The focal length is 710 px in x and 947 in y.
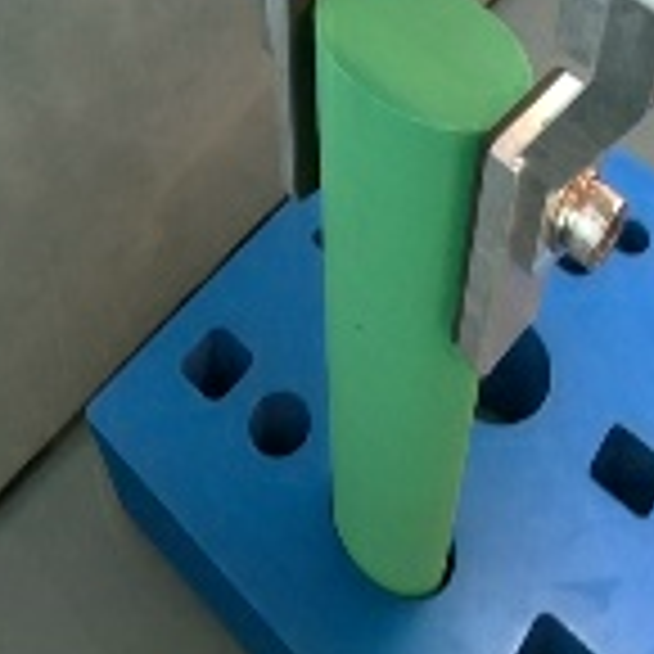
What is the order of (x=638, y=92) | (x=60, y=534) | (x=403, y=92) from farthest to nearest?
(x=60, y=534), (x=403, y=92), (x=638, y=92)

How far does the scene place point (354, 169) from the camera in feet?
0.439

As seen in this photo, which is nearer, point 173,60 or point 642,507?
point 642,507

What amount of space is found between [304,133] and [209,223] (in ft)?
0.707

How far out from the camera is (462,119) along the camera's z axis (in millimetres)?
121

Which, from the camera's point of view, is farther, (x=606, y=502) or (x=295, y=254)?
(x=295, y=254)

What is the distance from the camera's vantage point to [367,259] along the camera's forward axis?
0.143 metres

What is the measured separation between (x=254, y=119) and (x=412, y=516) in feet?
0.741

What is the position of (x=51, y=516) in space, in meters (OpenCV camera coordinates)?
(-0.117, 0.061, 0.302)

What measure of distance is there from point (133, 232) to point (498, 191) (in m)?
0.250

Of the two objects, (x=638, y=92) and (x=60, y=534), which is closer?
(x=638, y=92)

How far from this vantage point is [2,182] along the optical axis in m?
0.306

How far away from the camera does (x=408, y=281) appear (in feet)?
0.467

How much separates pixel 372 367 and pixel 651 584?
0.125 meters

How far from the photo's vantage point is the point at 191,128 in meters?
0.356

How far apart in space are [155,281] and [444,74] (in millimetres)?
241

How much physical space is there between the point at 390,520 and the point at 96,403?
0.124m

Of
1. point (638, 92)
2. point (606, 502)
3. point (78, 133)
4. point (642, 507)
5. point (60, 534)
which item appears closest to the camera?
point (638, 92)

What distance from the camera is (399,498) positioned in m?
0.191

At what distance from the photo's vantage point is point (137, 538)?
29.4cm

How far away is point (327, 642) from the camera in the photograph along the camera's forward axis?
217mm

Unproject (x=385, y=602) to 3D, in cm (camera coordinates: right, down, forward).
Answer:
(1.9, 6.6, 22.3)

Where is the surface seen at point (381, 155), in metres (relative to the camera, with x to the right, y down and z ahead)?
(0.010, -0.023, 0.127)
